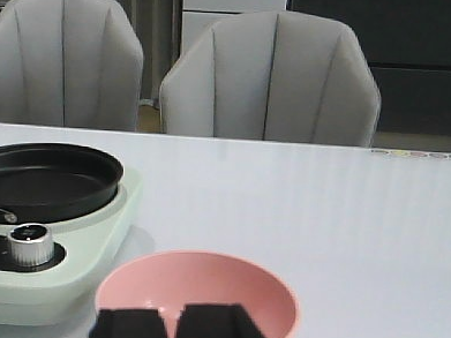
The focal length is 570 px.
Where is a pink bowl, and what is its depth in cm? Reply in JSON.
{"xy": [165, 282], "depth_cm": 42.4}
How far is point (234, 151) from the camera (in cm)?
85.2
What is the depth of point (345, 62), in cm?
122.1
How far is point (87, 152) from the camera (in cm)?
58.8
